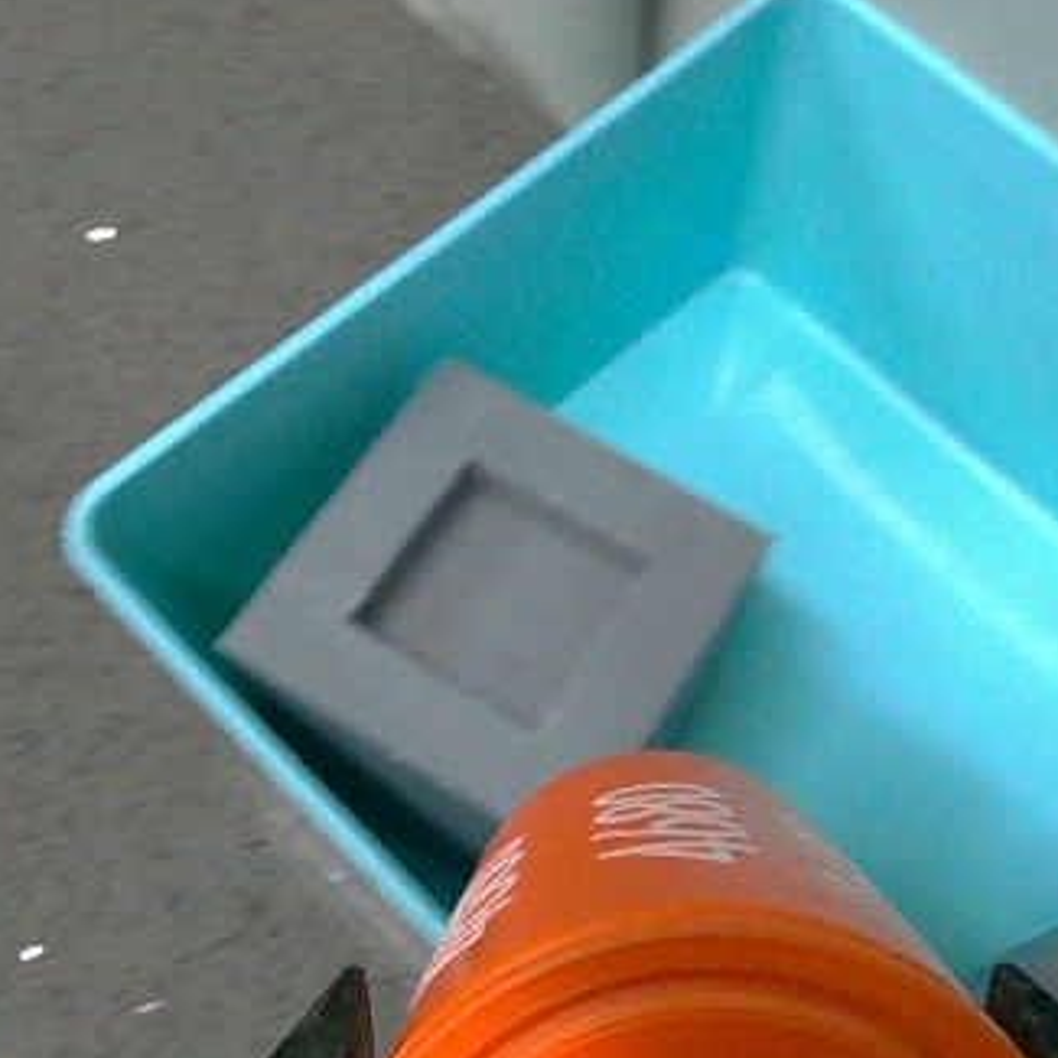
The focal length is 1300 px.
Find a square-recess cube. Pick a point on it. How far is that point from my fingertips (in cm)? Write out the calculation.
Where the fingertips would meet: pixel (640, 1010), depth ~ 10.0 cm
Square-recess cube: pixel (496, 613), depth ~ 29.4 cm
Forward = object depth - fingertip depth = 29.4 - 10.0 = 19.4 cm
Right of the fingertips ~ -1.8 cm
Down from the fingertips ~ -4.6 cm
Straight-line distance = sqrt(forward**2 + right**2 + down**2) = sqrt(19.4**2 + (-1.8)**2 + (-4.6)**2) = 20.0 cm
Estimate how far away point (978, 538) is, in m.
0.382
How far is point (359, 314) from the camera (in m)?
0.284
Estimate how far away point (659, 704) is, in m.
0.276
